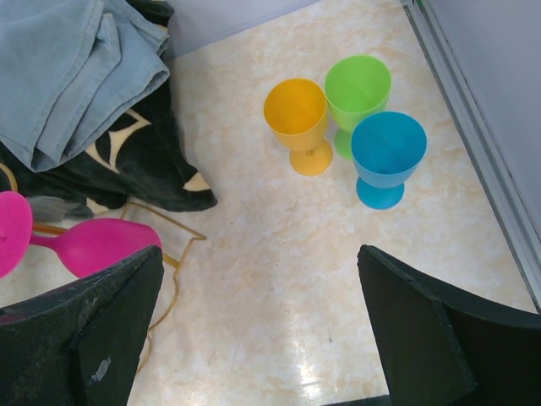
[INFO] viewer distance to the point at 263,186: 58.9 centimetres
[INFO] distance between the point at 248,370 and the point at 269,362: 3.5 centimetres
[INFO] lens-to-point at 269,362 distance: 51.5 centimetres
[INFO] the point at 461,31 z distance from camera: 56.1 centimetres
